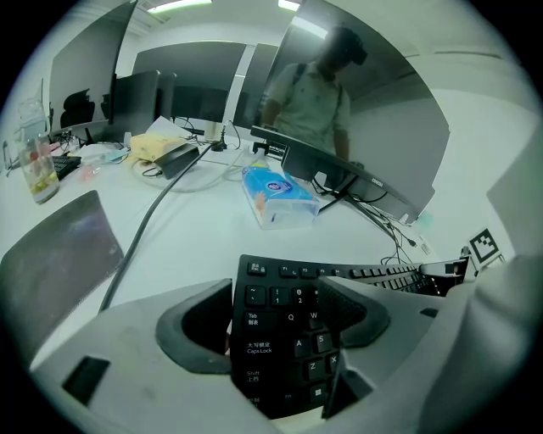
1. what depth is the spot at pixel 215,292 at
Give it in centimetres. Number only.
7.9
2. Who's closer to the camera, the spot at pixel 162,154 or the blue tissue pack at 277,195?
blue tissue pack at 277,195
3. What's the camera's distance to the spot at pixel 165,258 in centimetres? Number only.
10.4
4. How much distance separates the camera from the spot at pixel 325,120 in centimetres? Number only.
18.2
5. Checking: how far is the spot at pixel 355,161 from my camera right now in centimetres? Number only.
22.4
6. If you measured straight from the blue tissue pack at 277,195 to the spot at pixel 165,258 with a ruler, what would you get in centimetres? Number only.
14.8
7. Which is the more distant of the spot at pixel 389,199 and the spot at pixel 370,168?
spot at pixel 389,199
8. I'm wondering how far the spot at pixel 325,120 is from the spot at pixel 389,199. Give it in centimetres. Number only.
46.4
